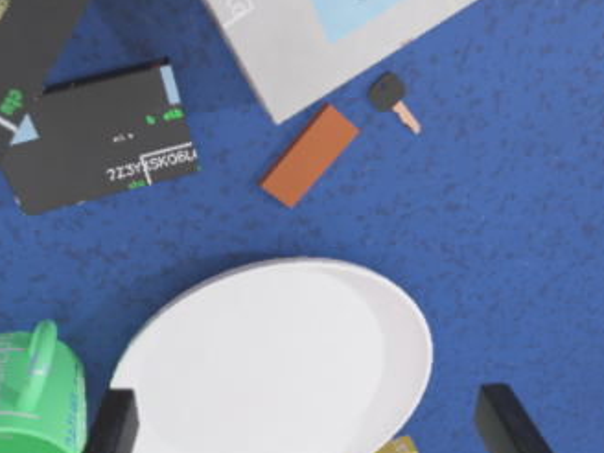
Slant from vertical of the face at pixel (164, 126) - 90 degrees
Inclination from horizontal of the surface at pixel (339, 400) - 0 degrees
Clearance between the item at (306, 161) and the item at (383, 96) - 1.7 cm
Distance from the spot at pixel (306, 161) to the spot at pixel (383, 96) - 6.1 cm
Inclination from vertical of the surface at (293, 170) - 90 degrees
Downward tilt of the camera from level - 56 degrees
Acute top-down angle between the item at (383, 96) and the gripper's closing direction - 48 degrees
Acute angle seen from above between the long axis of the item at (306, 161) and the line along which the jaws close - 48 degrees
